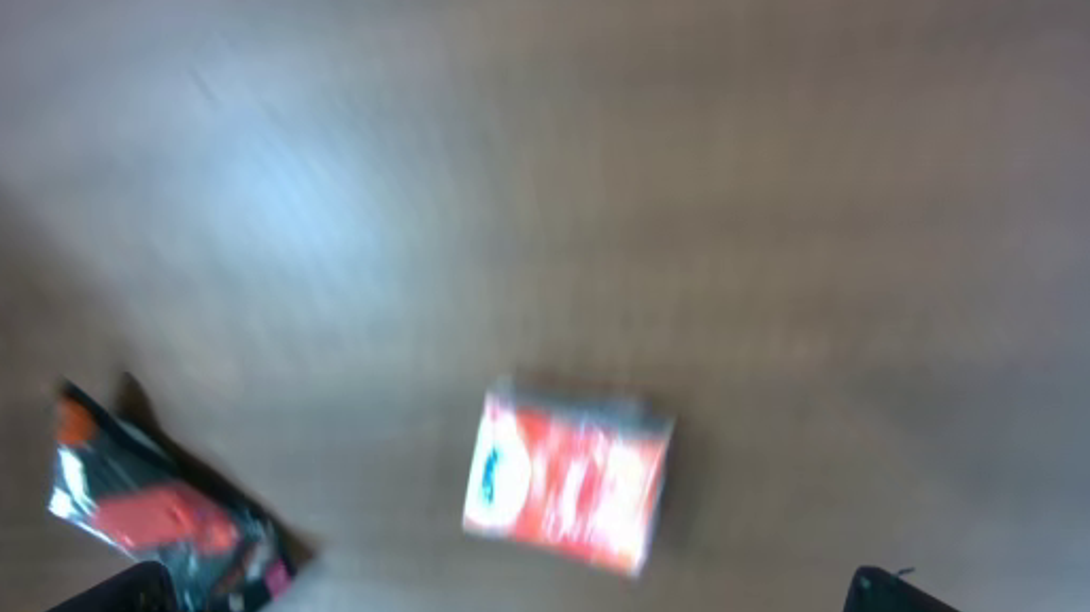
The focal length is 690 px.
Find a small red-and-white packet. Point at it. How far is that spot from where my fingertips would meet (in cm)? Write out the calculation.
Where the fingertips would meet: at (508, 597), depth: about 9.5 cm
Small red-and-white packet: at (566, 474), depth: about 25.2 cm
Forward = object depth - fingertip depth = 25.2 - 9.5 = 15.7 cm
Right of the fingertips: about 2.1 cm
Down from the fingertips: about 1.3 cm
Distance = sqrt(forward^2 + right^2 + down^2) = sqrt(15.7^2 + 2.1^2 + 1.3^2) = 15.9 cm
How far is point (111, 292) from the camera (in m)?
0.328
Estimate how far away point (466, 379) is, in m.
0.288
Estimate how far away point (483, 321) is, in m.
0.282
